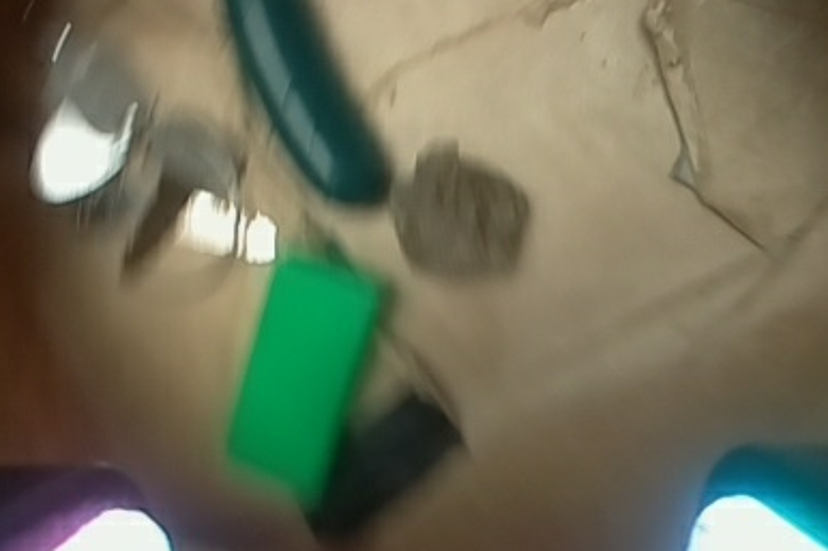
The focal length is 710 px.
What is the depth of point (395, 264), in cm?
20.4
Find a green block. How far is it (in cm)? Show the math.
Location: (318, 320)
Edge pixels: (248, 365), (353, 396)
Size in the image = sqrt((353 - 248)^2 + (396 - 365)^2) = 109 px
Actual size ≈ 3.1 cm
Distance = focal length * actual size / size in the image = 710 * 3.1 / 109 = 20.2 cm
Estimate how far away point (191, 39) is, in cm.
19.8
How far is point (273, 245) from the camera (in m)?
0.20
